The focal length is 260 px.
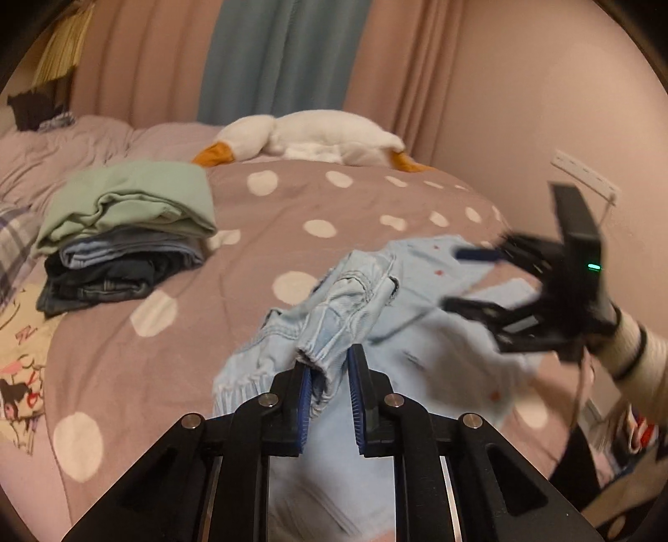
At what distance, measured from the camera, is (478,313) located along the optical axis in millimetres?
185

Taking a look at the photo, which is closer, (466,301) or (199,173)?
(466,301)

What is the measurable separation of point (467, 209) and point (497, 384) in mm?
696

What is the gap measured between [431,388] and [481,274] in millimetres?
337

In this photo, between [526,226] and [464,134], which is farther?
[464,134]

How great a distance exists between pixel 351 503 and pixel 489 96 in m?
1.818

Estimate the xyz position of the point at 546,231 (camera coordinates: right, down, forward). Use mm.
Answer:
(1102, -275, 962)

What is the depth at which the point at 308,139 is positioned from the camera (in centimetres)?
72.5

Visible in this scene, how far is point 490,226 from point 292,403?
3.083 feet

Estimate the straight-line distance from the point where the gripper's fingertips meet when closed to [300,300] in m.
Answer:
0.207

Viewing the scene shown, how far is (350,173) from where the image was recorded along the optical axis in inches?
24.93

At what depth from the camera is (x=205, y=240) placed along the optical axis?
0.394 m

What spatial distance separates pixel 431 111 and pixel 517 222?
91.6 cm

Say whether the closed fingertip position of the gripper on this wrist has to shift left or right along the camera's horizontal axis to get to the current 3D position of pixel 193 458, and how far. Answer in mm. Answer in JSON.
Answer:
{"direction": "left", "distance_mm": 36}

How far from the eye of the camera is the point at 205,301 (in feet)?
0.960

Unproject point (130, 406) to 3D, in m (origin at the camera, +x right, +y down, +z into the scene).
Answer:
(-0.188, 0.113, 0.163)

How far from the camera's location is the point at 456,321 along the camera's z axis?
1.145 ft

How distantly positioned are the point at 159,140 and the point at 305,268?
2.706 ft

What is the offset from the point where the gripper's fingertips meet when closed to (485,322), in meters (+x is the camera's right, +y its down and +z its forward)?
(0.123, -0.004, 0.049)

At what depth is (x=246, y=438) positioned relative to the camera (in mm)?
58

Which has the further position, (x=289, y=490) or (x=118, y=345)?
(x=118, y=345)

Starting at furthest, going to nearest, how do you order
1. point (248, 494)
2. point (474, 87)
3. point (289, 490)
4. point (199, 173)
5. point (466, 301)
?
1. point (474, 87)
2. point (199, 173)
3. point (466, 301)
4. point (289, 490)
5. point (248, 494)

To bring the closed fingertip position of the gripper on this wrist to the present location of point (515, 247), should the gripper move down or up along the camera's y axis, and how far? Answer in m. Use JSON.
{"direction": "up", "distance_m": 0.073}

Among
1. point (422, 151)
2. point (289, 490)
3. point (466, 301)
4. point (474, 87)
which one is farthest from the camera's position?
point (422, 151)

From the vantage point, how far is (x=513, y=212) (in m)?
1.130

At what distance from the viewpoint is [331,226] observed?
0.522m

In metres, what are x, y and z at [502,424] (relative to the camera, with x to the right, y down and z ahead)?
(0.198, 0.162, 0.217)
